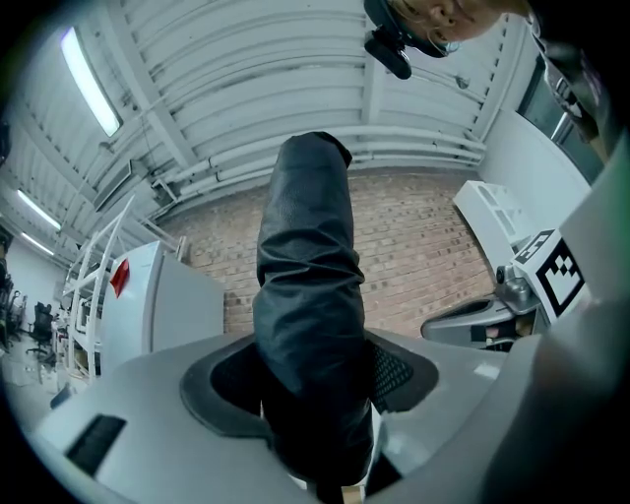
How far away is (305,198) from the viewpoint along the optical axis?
0.332ft

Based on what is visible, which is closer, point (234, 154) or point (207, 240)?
point (234, 154)

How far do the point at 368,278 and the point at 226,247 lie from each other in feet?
3.693

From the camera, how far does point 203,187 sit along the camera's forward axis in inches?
48.00

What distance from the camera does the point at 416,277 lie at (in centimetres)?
90.9

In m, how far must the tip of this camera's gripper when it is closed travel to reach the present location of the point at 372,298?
0.882

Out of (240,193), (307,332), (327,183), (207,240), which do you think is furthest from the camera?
(240,193)

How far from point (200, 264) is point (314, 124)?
1753 millimetres

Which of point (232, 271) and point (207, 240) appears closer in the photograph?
point (232, 271)

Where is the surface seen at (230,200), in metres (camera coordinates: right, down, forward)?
(-0.878, -0.557, 1.395)

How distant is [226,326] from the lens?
34.07 inches

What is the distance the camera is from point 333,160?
11.5 centimetres

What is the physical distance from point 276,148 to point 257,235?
982 millimetres

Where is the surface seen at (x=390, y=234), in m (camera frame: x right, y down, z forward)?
(0.583, -0.142, 1.068)

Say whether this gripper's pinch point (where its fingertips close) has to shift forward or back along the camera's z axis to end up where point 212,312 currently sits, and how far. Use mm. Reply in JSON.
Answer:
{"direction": "forward", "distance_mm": 624}

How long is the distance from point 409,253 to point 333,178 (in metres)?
1.119

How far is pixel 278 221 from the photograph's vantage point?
0.324 ft

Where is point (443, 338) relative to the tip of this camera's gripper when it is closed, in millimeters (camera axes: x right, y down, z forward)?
(138, 43, 13)

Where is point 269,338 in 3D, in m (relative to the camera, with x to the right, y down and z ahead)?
(-0.025, 0.047, 0.074)

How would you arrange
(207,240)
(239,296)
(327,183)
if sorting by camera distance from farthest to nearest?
(207,240), (239,296), (327,183)

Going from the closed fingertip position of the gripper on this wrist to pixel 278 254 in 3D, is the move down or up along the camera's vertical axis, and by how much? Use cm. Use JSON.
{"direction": "up", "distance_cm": 5.3}

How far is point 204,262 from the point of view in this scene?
109.7cm

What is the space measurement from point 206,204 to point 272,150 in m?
0.948

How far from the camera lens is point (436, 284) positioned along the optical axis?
869 millimetres

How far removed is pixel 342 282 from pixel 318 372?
0.176 ft

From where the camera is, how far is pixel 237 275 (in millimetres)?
1024
